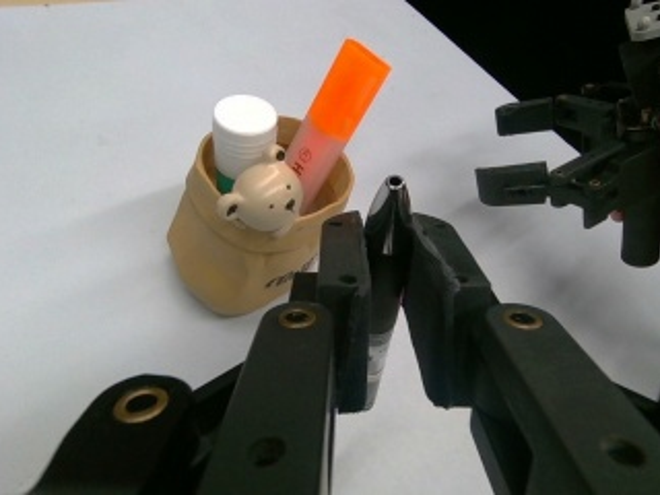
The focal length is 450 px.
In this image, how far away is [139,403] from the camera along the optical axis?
63 millimetres

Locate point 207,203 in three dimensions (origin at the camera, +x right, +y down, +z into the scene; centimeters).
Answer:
(-5.2, -1.9, 19.5)

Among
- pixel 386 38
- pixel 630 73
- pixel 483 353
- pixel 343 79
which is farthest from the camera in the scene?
pixel 386 38

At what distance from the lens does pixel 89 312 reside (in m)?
0.225

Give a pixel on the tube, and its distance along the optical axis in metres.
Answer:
[244, 128], 0.175 metres

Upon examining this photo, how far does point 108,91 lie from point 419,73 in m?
0.296

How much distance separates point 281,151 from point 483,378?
0.125 metres

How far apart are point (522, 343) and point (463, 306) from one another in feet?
0.053

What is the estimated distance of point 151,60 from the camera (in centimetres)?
34.2

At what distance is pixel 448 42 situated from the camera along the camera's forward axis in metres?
0.529

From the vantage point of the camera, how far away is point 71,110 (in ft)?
0.961

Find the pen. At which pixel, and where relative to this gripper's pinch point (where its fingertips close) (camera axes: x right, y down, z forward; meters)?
(384, 279), offset (-0.001, 0.006, 0.005)

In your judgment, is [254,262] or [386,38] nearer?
[254,262]

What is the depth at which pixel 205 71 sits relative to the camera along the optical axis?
35.6cm

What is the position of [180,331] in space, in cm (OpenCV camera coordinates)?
(-7.6, 4.3, 23.2)

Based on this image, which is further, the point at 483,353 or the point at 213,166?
the point at 213,166

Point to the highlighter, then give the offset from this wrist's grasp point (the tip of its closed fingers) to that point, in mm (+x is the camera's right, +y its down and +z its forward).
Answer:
[333,110], offset (-14, -66, 97)

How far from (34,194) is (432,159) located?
0.286 m

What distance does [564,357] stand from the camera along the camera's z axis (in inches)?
2.50

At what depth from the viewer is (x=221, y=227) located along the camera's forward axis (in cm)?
19.5

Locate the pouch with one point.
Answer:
[246,256]
